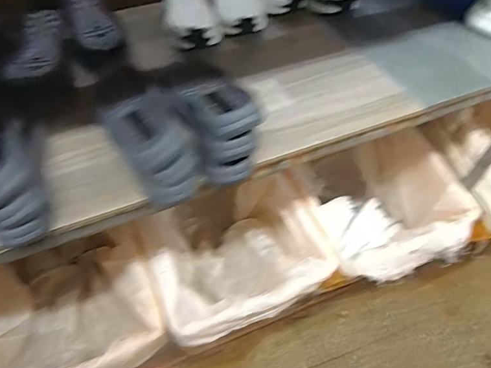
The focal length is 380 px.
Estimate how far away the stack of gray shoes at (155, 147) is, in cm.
60.1
